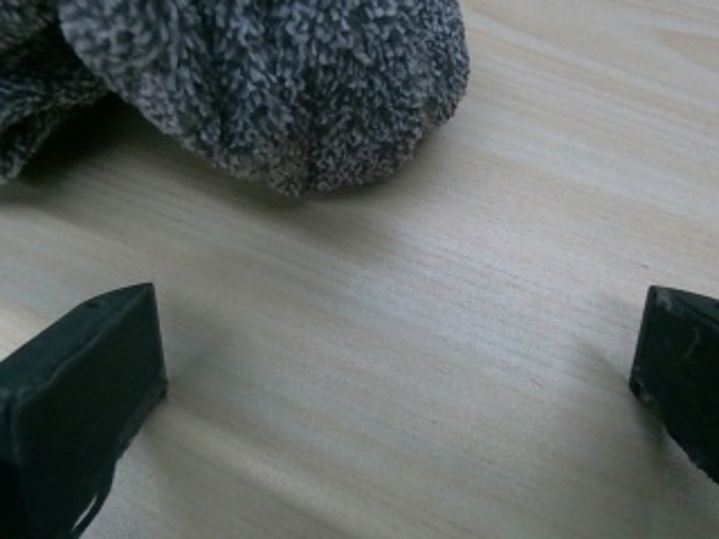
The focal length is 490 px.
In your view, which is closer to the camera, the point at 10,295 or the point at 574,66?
the point at 10,295

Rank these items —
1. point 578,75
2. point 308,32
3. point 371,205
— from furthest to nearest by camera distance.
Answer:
point 578,75
point 371,205
point 308,32

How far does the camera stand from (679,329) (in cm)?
7.5

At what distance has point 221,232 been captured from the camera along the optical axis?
11.3cm

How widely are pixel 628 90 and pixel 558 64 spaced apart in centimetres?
2.0

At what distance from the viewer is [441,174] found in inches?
4.78

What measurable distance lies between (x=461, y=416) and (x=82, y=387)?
6.6cm

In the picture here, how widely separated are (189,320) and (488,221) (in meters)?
0.071

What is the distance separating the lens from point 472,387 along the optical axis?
9.8cm

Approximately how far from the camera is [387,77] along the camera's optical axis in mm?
82

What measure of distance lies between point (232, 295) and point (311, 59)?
0.054 meters

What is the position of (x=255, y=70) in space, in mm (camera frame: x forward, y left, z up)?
(71, 15, 29)

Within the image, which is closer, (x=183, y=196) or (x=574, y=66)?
(x=183, y=196)

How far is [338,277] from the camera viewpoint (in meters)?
0.108

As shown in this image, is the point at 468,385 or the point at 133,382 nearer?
the point at 133,382

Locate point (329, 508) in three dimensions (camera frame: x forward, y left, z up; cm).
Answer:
(8.7, 0.5, -4.3)

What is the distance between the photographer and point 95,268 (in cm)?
10.9

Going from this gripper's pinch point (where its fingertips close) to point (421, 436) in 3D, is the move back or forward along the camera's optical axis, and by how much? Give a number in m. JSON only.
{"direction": "back", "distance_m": 0.019}

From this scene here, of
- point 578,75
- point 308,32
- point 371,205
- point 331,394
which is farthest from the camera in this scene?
point 578,75

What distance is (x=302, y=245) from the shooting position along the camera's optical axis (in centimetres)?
11.2

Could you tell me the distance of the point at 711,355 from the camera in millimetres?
70

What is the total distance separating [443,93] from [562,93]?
0.054m

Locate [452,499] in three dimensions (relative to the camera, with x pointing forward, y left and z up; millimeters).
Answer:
(88, -17, -42)

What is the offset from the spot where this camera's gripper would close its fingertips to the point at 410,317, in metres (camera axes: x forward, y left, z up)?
(-0.008, -0.003, -0.004)

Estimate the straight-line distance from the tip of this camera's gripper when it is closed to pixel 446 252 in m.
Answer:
0.016

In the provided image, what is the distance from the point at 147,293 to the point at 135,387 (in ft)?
0.047

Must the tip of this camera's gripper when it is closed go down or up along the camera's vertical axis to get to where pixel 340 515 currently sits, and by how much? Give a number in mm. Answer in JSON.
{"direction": "down", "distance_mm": 38}
